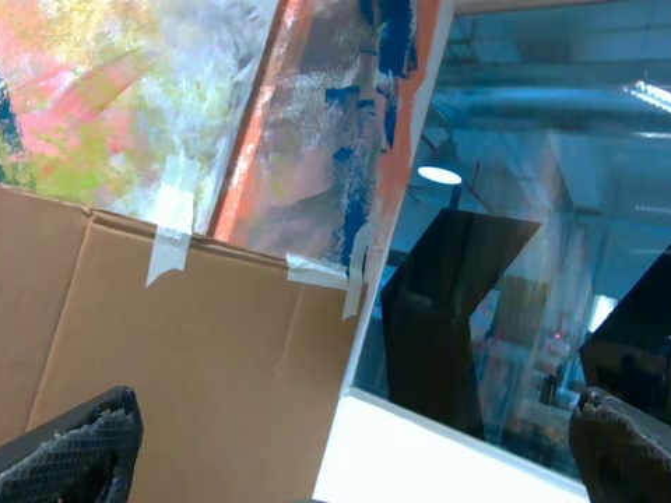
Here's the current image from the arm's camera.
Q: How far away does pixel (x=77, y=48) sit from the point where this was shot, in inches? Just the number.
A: 17.9
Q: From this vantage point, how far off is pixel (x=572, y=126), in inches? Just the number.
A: 32.2
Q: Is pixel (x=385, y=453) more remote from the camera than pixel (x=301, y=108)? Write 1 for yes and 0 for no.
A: 1
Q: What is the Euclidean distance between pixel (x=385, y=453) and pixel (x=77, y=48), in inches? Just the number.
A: 33.1
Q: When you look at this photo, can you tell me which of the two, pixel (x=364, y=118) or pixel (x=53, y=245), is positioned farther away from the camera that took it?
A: pixel (x=364, y=118)
